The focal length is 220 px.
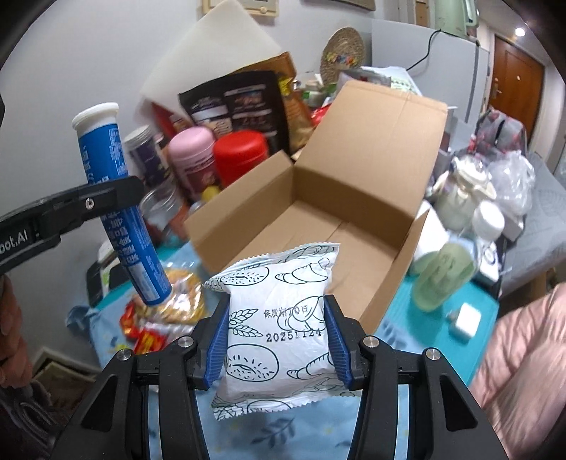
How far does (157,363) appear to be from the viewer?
0.064 metres

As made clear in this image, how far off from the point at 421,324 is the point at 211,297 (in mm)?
342

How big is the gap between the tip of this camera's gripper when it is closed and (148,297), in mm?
97

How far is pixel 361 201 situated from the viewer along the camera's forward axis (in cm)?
33.4

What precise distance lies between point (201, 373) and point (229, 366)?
0.083 ft

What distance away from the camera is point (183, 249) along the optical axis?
405 mm

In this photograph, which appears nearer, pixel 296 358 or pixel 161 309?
pixel 296 358

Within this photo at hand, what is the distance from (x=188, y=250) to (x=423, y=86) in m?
1.008

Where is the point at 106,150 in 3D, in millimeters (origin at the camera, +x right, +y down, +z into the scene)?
(-98, -52, 88)

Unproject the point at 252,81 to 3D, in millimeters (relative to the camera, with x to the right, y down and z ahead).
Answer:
(-46, -290, 313)

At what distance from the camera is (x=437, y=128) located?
0.264m

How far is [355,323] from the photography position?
0.285ft

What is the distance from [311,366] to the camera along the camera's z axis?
0.083 metres

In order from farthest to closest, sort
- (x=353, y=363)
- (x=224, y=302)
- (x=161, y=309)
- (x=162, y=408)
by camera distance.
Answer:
(x=161, y=309)
(x=224, y=302)
(x=353, y=363)
(x=162, y=408)

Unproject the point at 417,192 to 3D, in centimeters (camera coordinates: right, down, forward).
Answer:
(21.0, -7.4, 27.4)

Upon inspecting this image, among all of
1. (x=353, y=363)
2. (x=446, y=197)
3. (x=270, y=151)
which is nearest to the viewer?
(x=353, y=363)

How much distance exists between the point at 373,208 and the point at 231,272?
282 millimetres

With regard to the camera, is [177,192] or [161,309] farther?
[177,192]

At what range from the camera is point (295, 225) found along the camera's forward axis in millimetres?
410

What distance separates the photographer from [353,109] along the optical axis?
34.6cm

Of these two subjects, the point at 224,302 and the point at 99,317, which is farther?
the point at 99,317

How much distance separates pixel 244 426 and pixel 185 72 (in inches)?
26.47

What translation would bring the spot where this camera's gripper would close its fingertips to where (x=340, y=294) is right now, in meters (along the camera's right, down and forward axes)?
(0.094, 0.043, 0.186)

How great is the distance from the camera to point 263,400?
0.087 meters

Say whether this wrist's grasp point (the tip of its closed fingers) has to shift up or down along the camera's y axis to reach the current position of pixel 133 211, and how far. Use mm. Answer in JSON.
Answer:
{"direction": "up", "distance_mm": 56}

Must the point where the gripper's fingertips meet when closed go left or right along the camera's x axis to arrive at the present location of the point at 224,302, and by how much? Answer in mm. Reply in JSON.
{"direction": "left", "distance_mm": 28}

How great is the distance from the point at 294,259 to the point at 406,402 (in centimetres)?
28.0
